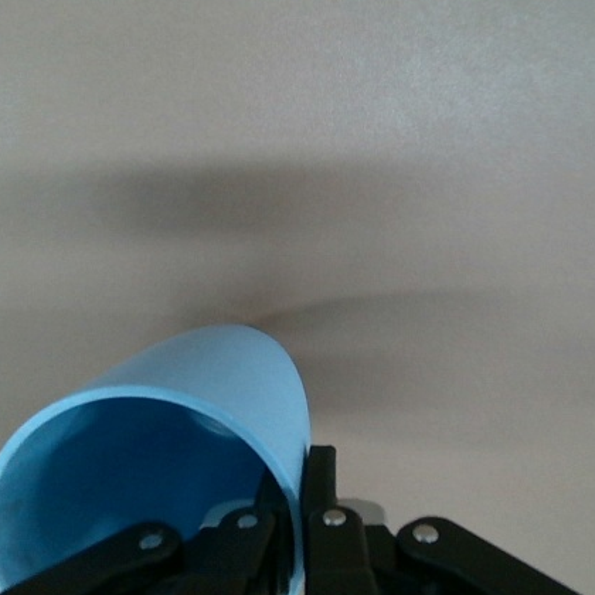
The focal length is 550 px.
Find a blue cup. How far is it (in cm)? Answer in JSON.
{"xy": [170, 439], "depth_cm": 21.4}
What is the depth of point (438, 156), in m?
0.225
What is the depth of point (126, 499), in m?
0.182
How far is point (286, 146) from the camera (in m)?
0.225
